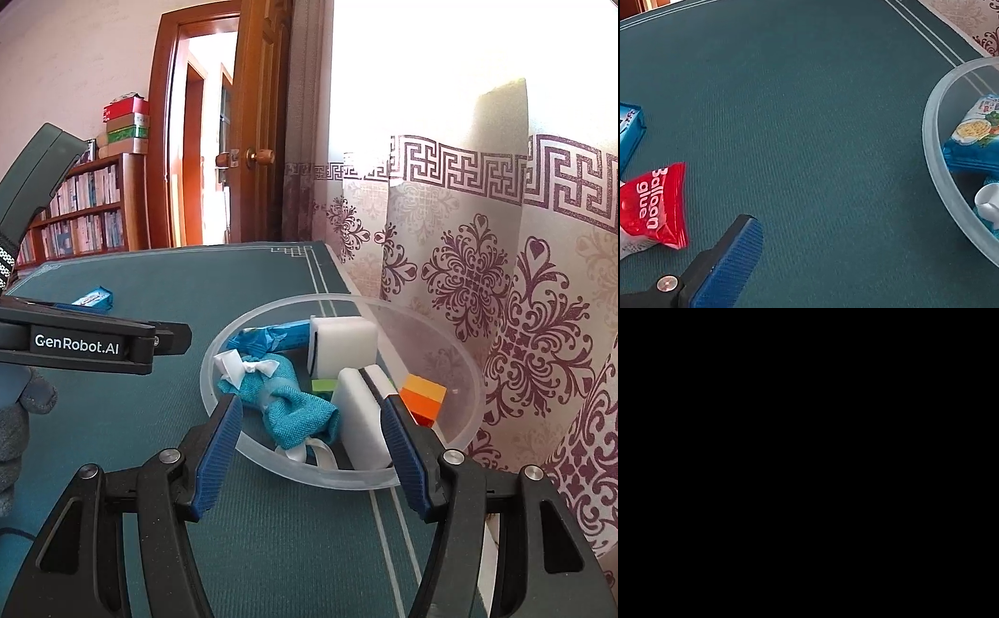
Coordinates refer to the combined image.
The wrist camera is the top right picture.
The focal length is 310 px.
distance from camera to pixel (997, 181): 0.156 m.
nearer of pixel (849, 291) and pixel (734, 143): Pixel (849, 291).
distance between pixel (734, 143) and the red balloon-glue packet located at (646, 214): 0.091 m.
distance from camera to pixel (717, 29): 0.353 m.
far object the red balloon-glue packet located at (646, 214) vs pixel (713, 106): Pixel (713, 106).
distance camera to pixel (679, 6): 0.417 m.
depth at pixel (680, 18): 0.388 m.
